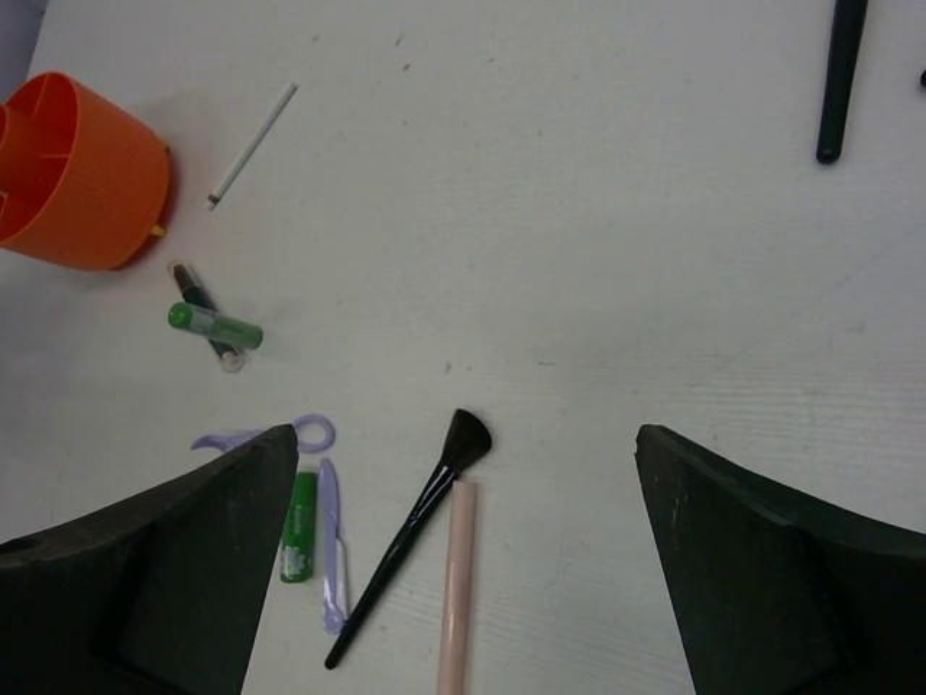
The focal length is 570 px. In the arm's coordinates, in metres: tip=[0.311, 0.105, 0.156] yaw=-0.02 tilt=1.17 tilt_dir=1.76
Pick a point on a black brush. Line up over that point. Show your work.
Black brush: pixel (413, 529)
Spot straight below the gripper: (610, 476)
Error right in the picture ≈ -0.114 m
Error up in the picture ≈ -0.025 m
Picture right, in the arm's axes = (cos(yaw), sin(yaw)) = (cos(-0.02), sin(-0.02)) = (1.000, -0.020)
Picture up, in the arm's axes = (-sin(yaw), cos(yaw)) = (0.020, 1.000)
Move = error right × picture right + error up × picture up = -0.114 × (1.000, -0.020) + (-0.025) × (0.020, 1.000) = (-0.115, -0.023) m
New position = tip + move = (0.311, 0.105) + (-0.115, -0.023) = (0.196, 0.082) m
Distance to move = √((-0.115)² + (-0.023)²) = 0.117 m
Lined up before the move (within 0.02 m)? 0.117 ≥ 0.02, so no
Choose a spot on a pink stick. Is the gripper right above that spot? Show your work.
Pink stick: pixel (455, 587)
Spot straight below the gripper: (610, 476)
Error right in the picture ≈ -0.087 m
Error up in the picture ≈ -0.056 m
Picture right, in the arm's axes = (cos(yaw), sin(yaw)) = (cos(-0.02), sin(-0.02)) = (1.000, -0.020)
Picture up, in the arm's axes = (-sin(yaw), cos(yaw)) = (0.020, 1.000)
Move = error right × picture right + error up × picture up = -0.087 × (1.000, -0.020) + (-0.056) × (0.020, 1.000) = (-0.088, -0.054) m
New position = tip + move = (0.311, 0.105) + (-0.088, -0.054) = (0.223, 0.051) m
Distance to move = √((-0.088)² + (-0.054)²) = 0.103 m
Lined up (within 0.02 m)? 0.103 ≥ 0.02, so no
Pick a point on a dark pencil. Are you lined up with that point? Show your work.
Dark pencil: pixel (188, 283)
Spot straight below the gripper: (610, 476)
Error right in the picture ≈ -0.323 m
Error up in the picture ≈ 0.166 m
Picture right, in the arm's axes = (cos(yaw), sin(yaw)) = (cos(-0.02), sin(-0.02)) = (1.000, -0.020)
Picture up, in the arm's axes = (-sin(yaw), cos(yaw)) = (0.020, 1.000)
Move = error right × picture right + error up × picture up = -0.323 × (1.000, -0.020) + 0.166 × (0.020, 1.000) = (-0.320, 0.172) m
New position = tip + move = (0.311, 0.105) + (-0.320, 0.172) = (-0.009, 0.277) m
Distance to move = √((-0.320)² + 0.172²) = 0.363 m
Lined up (within 0.02 m)? 0.363 ≥ 0.02, so no
